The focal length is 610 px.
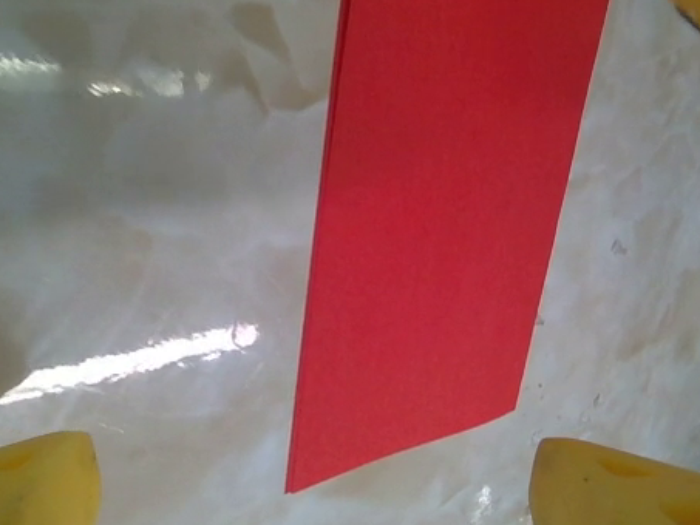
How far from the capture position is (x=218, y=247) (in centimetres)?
12.2

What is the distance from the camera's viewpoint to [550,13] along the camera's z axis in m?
0.17

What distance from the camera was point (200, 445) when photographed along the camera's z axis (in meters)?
0.13

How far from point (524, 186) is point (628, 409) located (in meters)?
0.16

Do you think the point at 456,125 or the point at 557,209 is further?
the point at 557,209

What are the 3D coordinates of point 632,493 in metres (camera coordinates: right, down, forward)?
(0.033, 0.027, 0.075)

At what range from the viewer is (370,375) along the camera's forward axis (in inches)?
6.46

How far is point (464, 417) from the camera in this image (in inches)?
7.93

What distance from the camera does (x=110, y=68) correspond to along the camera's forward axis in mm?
97

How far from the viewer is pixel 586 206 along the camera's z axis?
21.2cm

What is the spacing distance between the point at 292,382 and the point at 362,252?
3.5 centimetres

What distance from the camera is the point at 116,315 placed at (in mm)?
111

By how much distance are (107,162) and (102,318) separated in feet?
0.10

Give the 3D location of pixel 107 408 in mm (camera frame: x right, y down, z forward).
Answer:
(-47, 28, 116)

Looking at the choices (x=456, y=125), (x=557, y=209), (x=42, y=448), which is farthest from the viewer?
(x=557, y=209)

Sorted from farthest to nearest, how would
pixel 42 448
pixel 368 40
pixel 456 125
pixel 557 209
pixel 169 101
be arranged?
pixel 557 209
pixel 456 125
pixel 368 40
pixel 169 101
pixel 42 448

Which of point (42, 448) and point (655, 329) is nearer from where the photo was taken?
point (42, 448)

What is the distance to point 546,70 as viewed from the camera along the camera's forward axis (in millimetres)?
174

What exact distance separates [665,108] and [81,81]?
8.30 inches

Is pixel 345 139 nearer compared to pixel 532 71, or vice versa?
pixel 345 139

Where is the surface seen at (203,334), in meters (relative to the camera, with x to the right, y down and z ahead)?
(-0.031, 0.015, 0.126)

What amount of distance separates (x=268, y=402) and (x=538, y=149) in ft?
0.35

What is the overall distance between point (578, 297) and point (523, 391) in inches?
1.59
